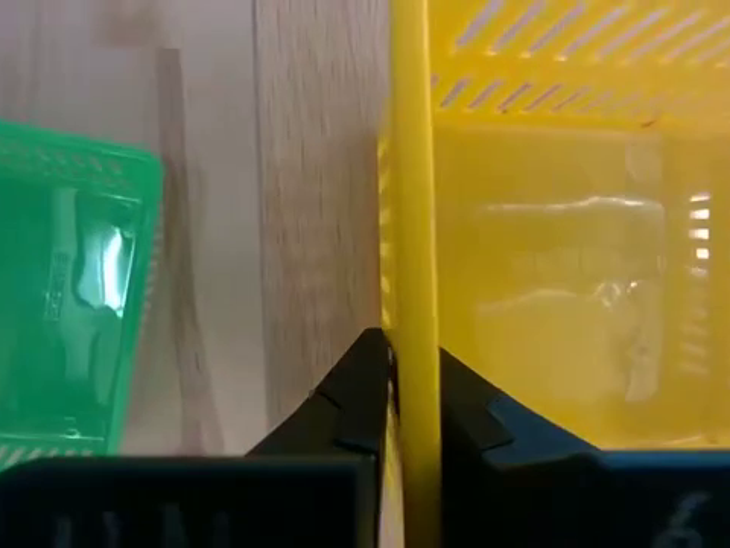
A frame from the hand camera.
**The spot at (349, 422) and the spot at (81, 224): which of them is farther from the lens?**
The spot at (81, 224)

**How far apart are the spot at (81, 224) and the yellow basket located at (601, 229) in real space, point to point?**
262 mm

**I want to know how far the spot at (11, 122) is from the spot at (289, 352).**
172 mm

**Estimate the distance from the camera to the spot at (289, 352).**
264 mm

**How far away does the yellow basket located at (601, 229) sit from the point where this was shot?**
259 mm

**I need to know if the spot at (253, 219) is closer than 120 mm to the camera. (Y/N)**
N

